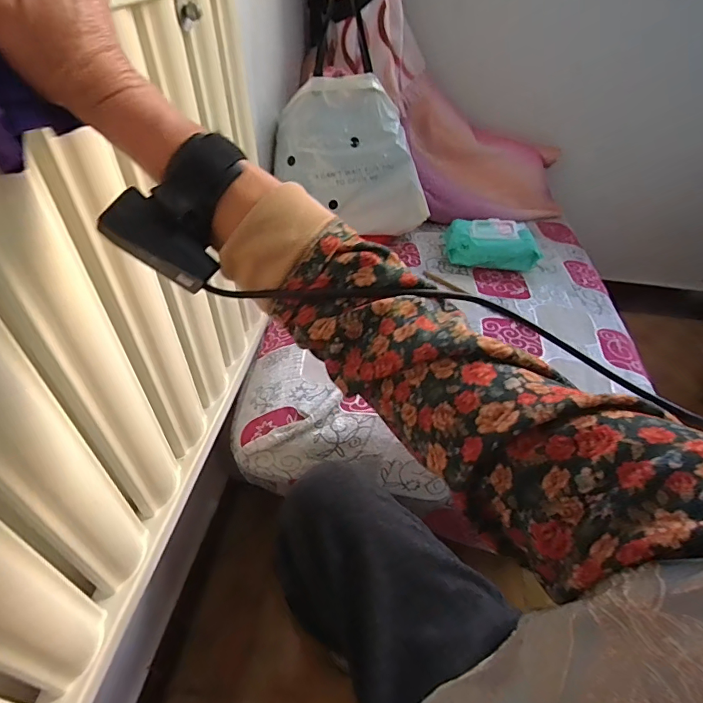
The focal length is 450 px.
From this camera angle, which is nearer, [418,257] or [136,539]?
[136,539]

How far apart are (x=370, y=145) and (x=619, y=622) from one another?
858 millimetres

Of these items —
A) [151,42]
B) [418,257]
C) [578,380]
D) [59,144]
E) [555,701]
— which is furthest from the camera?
[418,257]

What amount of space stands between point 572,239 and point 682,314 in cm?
72.0

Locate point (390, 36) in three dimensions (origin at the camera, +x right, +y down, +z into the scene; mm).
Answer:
(81, -660, 949)

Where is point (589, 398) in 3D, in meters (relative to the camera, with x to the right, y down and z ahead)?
(0.109, 0.022, 0.208)

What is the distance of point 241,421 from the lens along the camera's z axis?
0.676 metres

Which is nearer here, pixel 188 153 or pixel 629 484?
pixel 629 484

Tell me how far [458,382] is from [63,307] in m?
0.299

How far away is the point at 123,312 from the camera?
1.397 feet

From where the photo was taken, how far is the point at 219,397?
661mm

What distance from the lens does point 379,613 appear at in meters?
0.437

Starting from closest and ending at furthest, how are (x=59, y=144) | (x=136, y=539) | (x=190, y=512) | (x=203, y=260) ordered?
1. (x=203, y=260)
2. (x=59, y=144)
3. (x=136, y=539)
4. (x=190, y=512)

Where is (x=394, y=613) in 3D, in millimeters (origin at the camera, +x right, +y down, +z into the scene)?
(41, 253, 437)

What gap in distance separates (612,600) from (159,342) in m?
0.458

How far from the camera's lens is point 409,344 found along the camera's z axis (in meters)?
0.251

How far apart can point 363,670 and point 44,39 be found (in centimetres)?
52.2

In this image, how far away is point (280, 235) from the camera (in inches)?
10.94

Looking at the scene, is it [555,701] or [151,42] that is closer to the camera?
[555,701]

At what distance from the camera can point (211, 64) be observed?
1.742 ft

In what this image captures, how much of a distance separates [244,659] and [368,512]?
524 millimetres

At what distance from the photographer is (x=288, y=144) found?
86.1 cm

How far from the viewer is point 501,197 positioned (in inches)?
48.88
